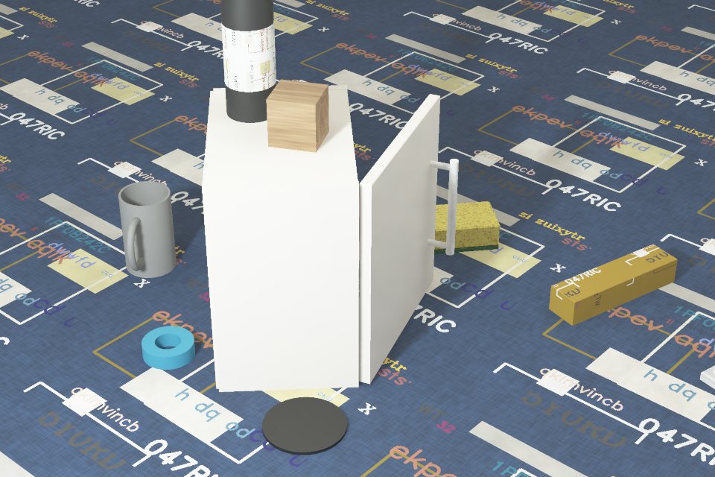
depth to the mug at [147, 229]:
1.70 m
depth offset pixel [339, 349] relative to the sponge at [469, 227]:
-0.26 m
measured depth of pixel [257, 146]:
1.48 m
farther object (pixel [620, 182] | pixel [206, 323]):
pixel [620, 182]
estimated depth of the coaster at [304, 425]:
1.48 m
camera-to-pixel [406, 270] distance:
1.60 m
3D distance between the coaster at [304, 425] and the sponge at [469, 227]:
0.43 m
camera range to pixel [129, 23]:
2.48 m
